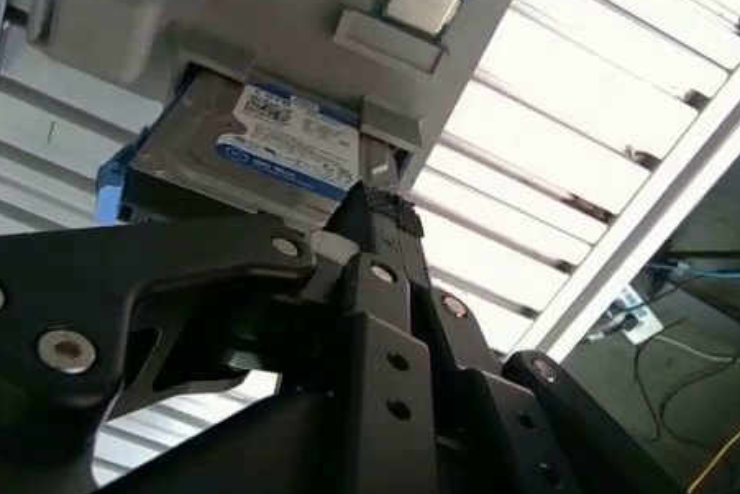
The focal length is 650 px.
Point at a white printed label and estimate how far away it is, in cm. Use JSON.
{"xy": [294, 141], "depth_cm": 28.3}
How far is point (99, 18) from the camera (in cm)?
19.9
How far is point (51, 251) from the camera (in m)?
0.085
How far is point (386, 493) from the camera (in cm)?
6.9
